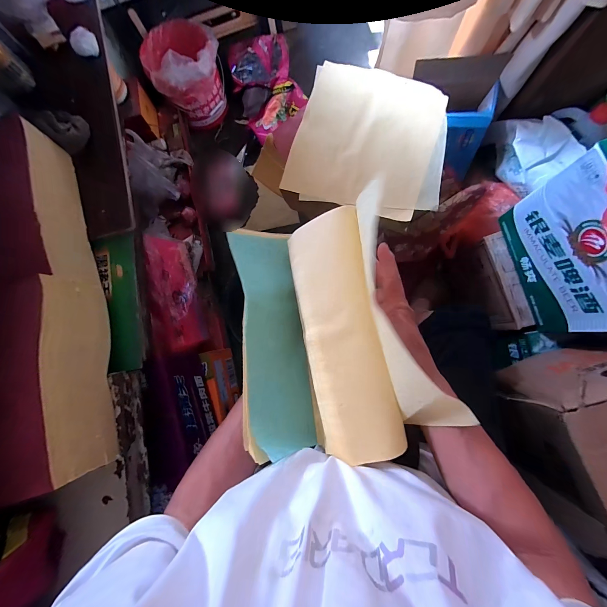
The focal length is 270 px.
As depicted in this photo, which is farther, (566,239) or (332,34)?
(332,34)

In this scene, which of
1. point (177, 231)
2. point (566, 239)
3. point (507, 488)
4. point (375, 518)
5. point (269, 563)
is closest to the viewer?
point (269, 563)

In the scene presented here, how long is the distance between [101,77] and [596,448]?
1.049m

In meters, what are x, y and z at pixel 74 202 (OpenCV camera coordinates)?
(-0.423, -0.187, 0.493)

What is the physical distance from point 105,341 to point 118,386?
0.077 metres

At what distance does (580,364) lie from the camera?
1.533 ft

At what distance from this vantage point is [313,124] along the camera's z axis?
56.4cm

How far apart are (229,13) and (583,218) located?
1.260 meters

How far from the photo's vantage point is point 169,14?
92.0cm

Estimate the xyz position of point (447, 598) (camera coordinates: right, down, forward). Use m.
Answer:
(0.079, 0.162, 0.147)

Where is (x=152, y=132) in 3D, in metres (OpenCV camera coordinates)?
(-0.508, -0.577, 0.899)

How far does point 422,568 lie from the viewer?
0.538ft

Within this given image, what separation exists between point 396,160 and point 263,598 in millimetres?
646

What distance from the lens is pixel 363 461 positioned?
274mm

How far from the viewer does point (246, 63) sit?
1128 millimetres

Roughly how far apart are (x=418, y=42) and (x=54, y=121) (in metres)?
0.782

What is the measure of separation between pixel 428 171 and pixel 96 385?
27.29 inches

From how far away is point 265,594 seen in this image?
16.2 cm

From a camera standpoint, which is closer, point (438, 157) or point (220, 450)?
point (220, 450)

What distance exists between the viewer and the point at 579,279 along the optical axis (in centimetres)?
47.8

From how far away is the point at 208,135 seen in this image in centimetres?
106.6

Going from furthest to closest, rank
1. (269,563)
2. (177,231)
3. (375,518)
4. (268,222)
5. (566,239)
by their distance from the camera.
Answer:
(268,222) → (177,231) → (566,239) → (375,518) → (269,563)
